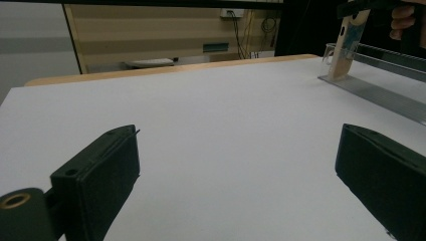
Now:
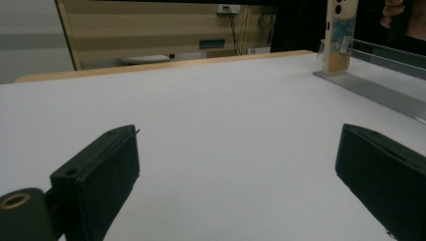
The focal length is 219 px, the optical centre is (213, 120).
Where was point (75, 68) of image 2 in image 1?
[81, 72]
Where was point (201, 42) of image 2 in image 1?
[205, 46]
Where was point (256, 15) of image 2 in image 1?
[260, 19]
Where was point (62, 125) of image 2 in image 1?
[69, 128]
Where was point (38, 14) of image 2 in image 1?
[46, 19]
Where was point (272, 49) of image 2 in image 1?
[276, 53]
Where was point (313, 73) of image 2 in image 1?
[319, 78]
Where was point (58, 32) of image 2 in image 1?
[65, 36]
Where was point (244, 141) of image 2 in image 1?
[250, 145]
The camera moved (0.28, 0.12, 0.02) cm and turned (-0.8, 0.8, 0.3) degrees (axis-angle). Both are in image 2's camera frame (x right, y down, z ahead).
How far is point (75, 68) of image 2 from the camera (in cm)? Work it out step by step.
In image 1: (81, 72)
Lens distortion: small
With the camera's turn undone = (81, 72) rotated by (0.8, -0.8, -0.3) degrees = (76, 69)
Parallax in x = 76 - 75 = 1 px, too small to triangulate
Depth by eye ~ 129.1 cm
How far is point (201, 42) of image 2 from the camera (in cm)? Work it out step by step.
In image 1: (205, 46)
Lens distortion: small
With the camera's turn undone = (205, 46) rotated by (0.8, -0.8, -0.3) degrees = (201, 43)
Parallax in y = 43 - 42 = 1 px, too small to triangulate
Depth by eye ~ 158.9 cm
